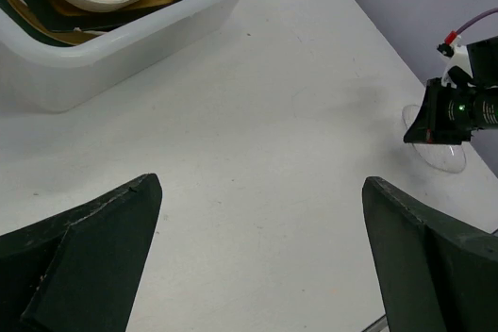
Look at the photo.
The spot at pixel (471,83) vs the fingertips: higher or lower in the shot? higher
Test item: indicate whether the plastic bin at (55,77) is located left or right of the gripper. left
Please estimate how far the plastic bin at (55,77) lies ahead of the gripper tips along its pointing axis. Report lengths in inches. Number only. 7.0
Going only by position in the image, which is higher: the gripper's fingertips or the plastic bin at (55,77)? the plastic bin at (55,77)
